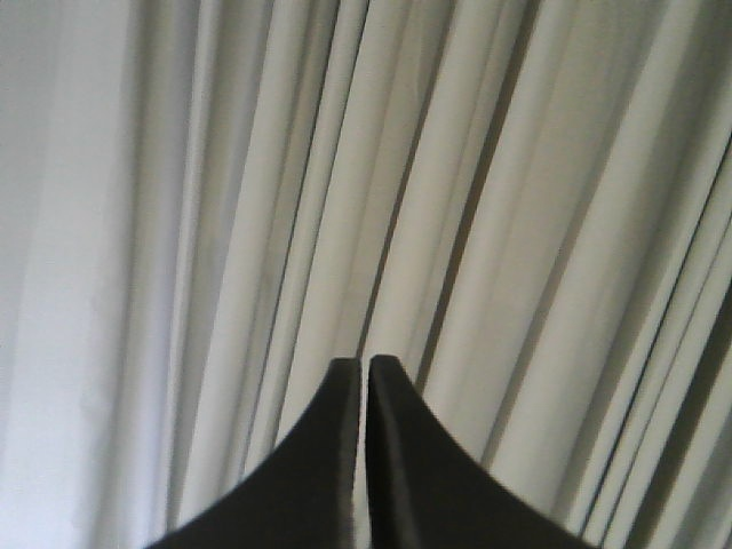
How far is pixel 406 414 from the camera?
0.09 metres

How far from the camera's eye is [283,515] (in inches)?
2.49

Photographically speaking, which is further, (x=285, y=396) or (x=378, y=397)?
(x=285, y=396)

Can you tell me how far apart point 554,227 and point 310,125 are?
41.0 cm

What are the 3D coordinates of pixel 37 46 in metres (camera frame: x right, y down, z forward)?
(-0.447, -0.279, 0.765)

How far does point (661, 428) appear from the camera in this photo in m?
0.87

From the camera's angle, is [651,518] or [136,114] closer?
[136,114]

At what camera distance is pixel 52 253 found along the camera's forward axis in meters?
0.81

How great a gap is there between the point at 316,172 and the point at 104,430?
592 mm

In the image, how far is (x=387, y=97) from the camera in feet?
2.65

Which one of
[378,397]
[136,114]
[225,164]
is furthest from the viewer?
[225,164]

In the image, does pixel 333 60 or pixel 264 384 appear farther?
pixel 264 384

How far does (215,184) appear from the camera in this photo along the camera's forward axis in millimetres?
922

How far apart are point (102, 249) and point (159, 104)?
21.9 cm

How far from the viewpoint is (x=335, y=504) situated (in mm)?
68

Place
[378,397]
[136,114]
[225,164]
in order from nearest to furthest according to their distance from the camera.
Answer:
[378,397] < [136,114] < [225,164]

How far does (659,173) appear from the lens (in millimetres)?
813

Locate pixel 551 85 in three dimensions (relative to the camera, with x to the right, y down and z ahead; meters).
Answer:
(0.247, -0.232, 0.786)

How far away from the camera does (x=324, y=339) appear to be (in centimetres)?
98.0

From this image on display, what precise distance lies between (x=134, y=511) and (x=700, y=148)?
1117mm

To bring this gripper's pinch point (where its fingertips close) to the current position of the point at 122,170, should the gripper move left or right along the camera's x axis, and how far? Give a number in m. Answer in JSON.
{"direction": "left", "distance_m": 0.339}

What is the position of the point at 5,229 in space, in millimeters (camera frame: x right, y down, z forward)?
(-514, -35, 803)

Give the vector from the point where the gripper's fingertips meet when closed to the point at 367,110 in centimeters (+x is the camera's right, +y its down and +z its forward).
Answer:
(-0.5, -23.1, 67.3)

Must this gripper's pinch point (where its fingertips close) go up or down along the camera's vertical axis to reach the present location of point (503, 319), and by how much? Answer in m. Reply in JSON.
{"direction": "down", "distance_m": 0.072}

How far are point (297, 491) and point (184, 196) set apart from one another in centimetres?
89.2

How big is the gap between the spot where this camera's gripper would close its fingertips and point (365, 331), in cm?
88.2

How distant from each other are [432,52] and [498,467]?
0.70 metres
